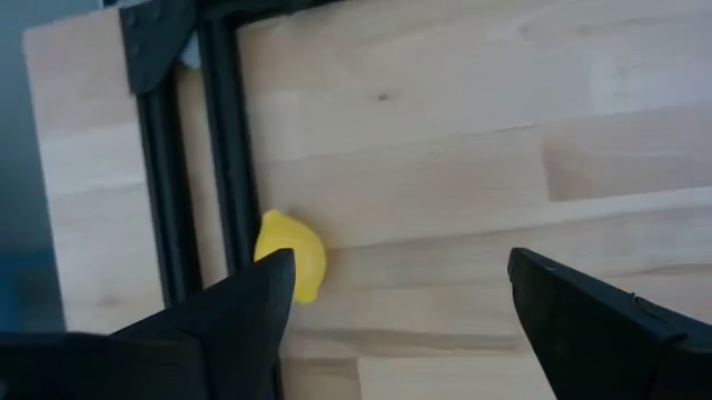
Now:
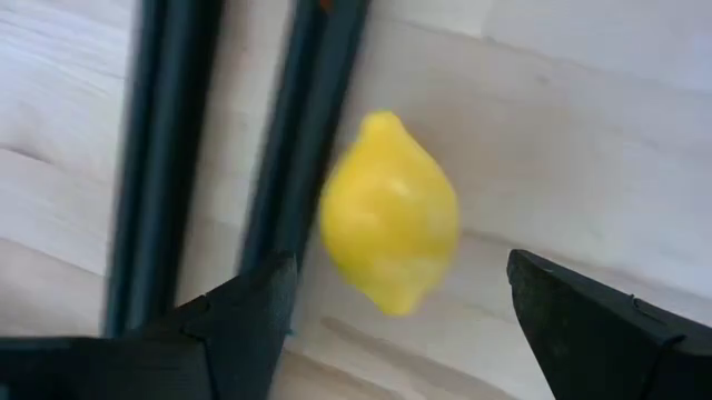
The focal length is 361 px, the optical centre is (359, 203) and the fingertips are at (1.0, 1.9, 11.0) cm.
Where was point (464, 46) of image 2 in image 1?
[305, 163]
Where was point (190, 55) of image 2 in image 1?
[178, 214]
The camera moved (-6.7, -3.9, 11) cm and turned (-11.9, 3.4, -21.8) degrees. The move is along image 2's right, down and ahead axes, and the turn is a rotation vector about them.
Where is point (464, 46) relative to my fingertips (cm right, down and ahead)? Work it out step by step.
Same point in image 1: (305, 163)
Lens distortion: small
Corrected for the turn = (305, 163) rotated by (11.9, -3.4, 21.8) degrees = (315, 62)
Shift in x = 315 - 464 = -149 px
Pixels from centre = 315 - 359 = -44 px
Depth = (focal length * move right - pixels from centre * move ahead) / shift = (361 * (-6.7) - (-44) * 11) / (-149) = (-2418.7 - (-484)) / (-149) = -1934.7 / (-149) = 13.0 cm
Right of the camera = (x - centre x) * depth / focal length = (464 - 359) * 13.0 / 361 = 3.8 cm
Down from the camera = (y - centre y) * depth / focal length = (46 - 203) * 13.0 / 361 = -5.7 cm
Offset = (right, down, depth) - fingertips = (3.8, -5.7, 13.0) - (1.0, 1.9, 11.0) = (2.8, -7.6, 2.0) cm
Would closing now pinch that exact spot? no
